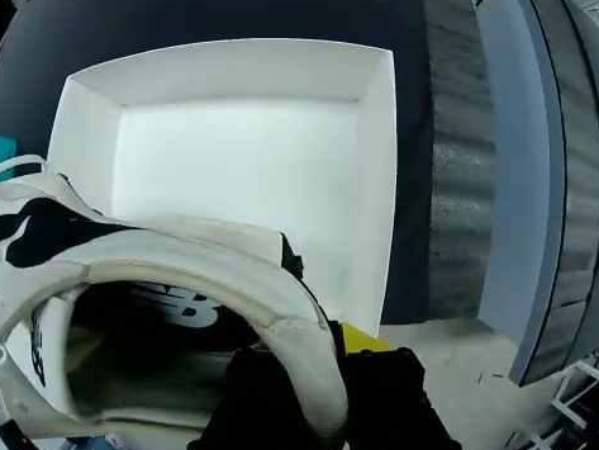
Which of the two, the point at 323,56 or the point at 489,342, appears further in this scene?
the point at 489,342

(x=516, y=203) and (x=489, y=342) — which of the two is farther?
(x=489, y=342)

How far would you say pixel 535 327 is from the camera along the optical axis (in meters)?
0.41

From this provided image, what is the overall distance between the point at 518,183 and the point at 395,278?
47.7 centimetres

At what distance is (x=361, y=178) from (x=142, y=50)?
1.393 feet

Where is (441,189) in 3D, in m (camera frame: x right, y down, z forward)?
(0.204, -0.051, 0.346)

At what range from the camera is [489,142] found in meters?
0.34

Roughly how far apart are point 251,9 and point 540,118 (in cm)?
66.5

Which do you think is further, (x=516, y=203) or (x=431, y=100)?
(x=516, y=203)

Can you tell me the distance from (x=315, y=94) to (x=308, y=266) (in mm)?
226

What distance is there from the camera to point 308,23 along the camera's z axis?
0.32 m

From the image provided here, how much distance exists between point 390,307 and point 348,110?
28.3 cm

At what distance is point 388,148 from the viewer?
201mm

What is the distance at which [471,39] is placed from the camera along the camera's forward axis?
0.32 m

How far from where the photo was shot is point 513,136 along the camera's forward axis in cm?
49.9

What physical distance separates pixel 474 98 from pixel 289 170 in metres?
0.32

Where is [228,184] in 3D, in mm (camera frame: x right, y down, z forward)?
(-94, -53, 343)

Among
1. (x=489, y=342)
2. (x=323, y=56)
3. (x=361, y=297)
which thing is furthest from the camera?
(x=489, y=342)

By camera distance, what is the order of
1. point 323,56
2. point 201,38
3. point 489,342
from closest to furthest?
point 323,56 < point 201,38 < point 489,342

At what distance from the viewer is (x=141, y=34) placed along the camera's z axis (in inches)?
12.69

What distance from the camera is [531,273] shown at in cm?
45.0

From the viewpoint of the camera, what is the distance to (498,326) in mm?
537

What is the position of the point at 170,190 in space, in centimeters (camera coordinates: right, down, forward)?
(-18.2, -4.7, 34.4)
